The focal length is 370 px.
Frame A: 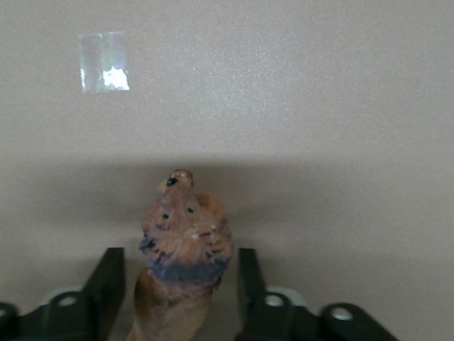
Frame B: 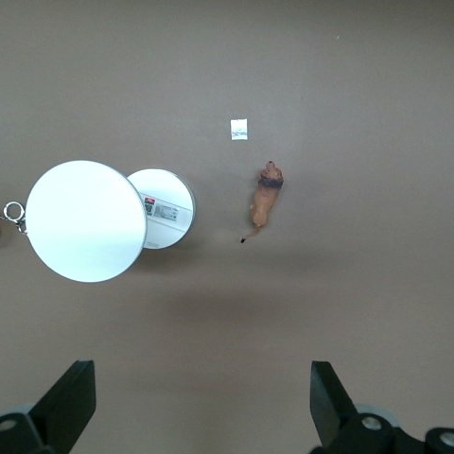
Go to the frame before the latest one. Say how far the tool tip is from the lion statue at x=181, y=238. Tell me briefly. 0.059 metres from the fingertips.
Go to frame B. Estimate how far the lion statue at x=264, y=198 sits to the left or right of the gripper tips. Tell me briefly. About 0.062 metres right, I think.
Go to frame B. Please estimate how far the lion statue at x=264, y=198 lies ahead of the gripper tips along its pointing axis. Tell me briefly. 0.357 metres from the fingertips.
